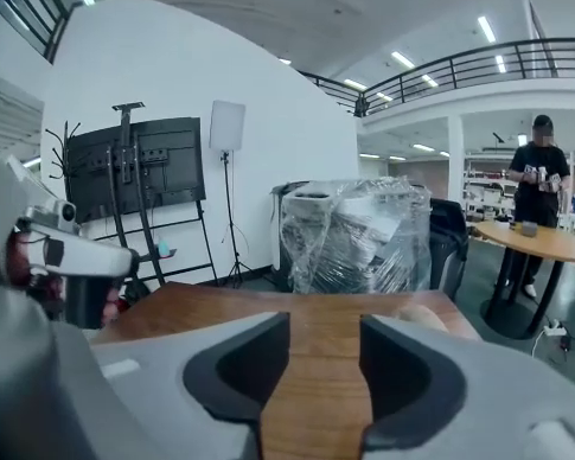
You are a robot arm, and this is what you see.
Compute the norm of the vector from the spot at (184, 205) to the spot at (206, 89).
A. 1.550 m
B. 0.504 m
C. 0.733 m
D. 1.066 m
D
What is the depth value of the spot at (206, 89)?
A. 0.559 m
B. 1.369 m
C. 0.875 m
B
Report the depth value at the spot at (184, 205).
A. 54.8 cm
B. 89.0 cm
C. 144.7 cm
C
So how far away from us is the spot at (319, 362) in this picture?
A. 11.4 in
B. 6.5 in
A
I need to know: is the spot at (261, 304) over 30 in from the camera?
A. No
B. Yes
A
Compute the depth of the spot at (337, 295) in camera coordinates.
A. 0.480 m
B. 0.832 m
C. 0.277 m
A
